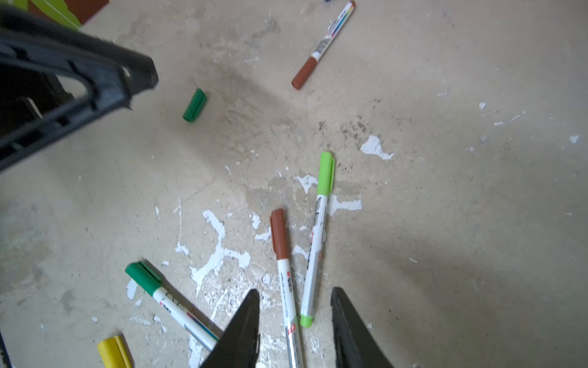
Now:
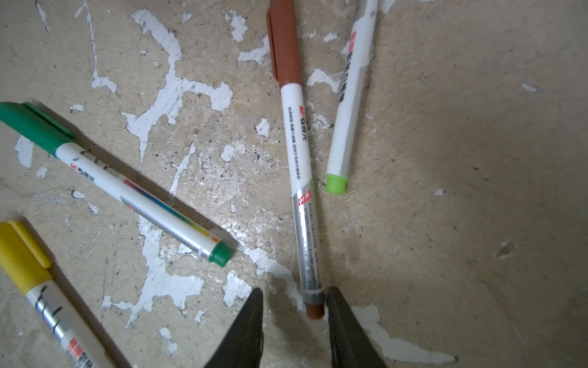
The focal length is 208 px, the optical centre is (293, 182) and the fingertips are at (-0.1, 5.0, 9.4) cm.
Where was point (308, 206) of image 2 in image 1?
[293, 334]
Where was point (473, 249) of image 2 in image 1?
out of view
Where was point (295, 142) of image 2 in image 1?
[284, 294]
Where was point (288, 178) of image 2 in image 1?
[280, 312]
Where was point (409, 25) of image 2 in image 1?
[344, 223]
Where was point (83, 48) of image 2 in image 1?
[174, 229]
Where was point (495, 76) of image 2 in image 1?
[393, 252]
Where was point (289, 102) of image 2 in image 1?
[281, 270]
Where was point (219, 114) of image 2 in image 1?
[242, 270]
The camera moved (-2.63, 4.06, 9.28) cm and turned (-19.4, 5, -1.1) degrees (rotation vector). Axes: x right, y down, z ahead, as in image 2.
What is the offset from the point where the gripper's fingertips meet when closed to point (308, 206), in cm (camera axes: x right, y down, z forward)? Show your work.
Same point in image 1: (293, 334)
Lens distortion: small, but non-square pixels can throw off triangulation
Depth by eye ~ 9.4 cm
Right of the camera = (x - centre x) * depth / focal length = (308 - 293) * 9.4 / 208 = 0.7 cm
Down from the camera = (y - centre y) * depth / focal length = (206 - 182) * 9.4 / 208 = 1.1 cm
From the fingertips = (right, down, depth) - fingertips = (0.7, 1.1, 9.4) - (-0.1, 5.0, 9.4) = (0.8, -3.9, 0.0) cm
Between the fingers? no
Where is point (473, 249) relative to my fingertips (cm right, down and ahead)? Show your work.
Same point in image 1: out of view, so can't triangulate
Depth by eye ~ 9.6 cm
Right of the camera ~ 8.3 cm
Down from the camera ~ 2.9 cm
From the fingertips = (right, down, depth) - fingertips = (8.3, 2.9, 9.6) - (-0.1, 5.0, 9.4) = (8.4, -2.1, 0.2) cm
Between the fingers? no
